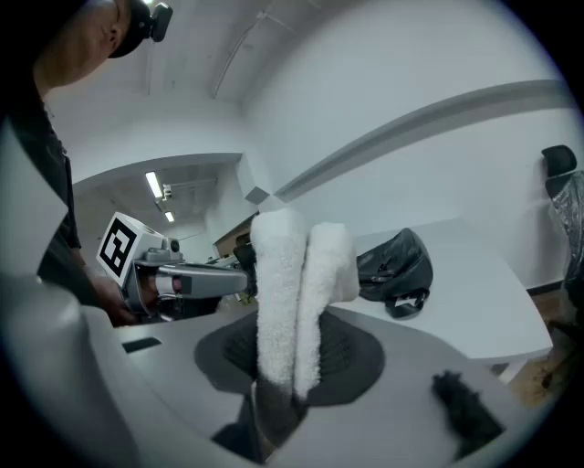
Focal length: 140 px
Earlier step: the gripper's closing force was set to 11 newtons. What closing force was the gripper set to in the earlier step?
The gripper's closing force was set to 11 newtons.

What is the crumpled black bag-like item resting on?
A white table

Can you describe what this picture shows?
A fisheye view of a white-walled room shows a gripper holding a fluffy white cloth, with a person at the left beside another gripper device that has a black-and-white marker on it.

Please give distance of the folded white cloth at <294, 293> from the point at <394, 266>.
Approximately 15.9 inches.

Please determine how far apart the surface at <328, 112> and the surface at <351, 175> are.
Approximately 21.8 inches.

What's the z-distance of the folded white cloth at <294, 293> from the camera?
Approximately 2.8 inches.

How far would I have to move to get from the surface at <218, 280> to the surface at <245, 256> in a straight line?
Approximately 82.6 inches.

